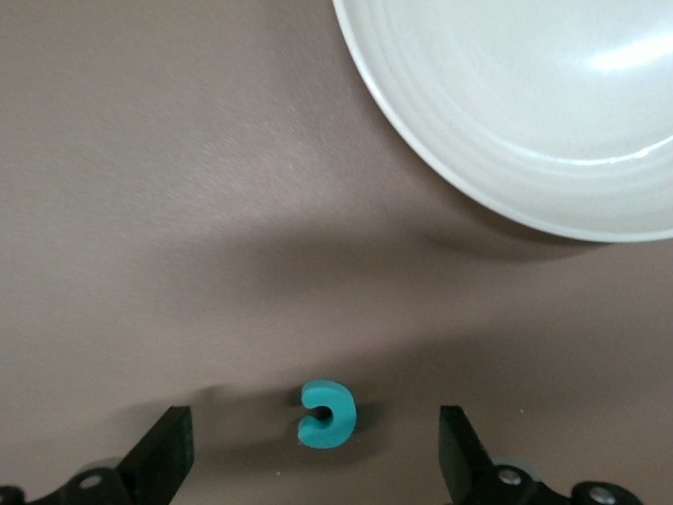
The beige plate located at [537, 84] lies at a distance from point [134, 421] of about 8.0in.
The camera depth at point [348, 363] is 6.7in.
In the real scene, point [348, 363] and point [258, 127] are separated by 3.8in, point to point.
